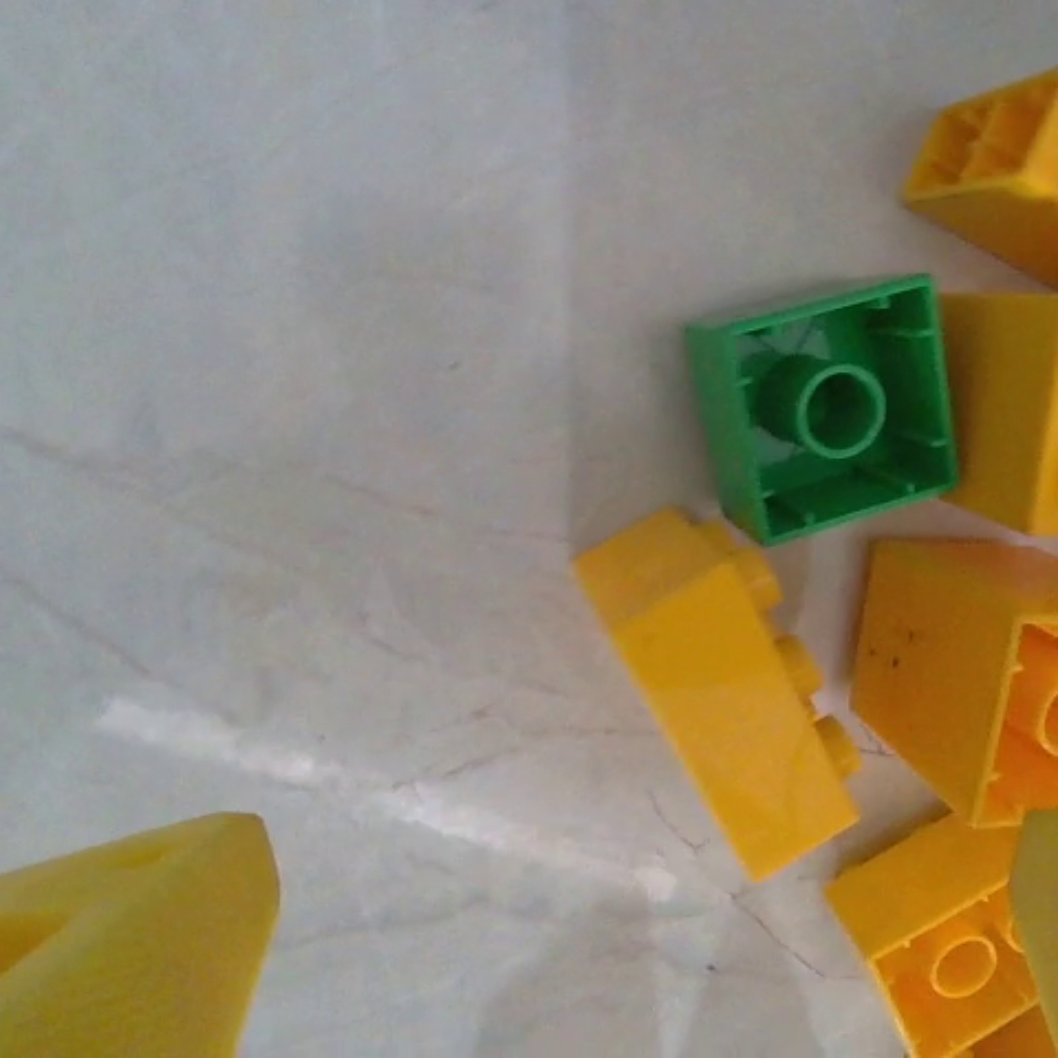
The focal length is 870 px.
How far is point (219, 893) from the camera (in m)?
0.082
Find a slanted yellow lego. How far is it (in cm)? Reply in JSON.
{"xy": [715, 684], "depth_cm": 11.7}
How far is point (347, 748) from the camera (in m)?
0.141
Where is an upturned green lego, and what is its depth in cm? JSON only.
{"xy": [836, 408], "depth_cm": 12.9}
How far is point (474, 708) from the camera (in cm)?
14.4
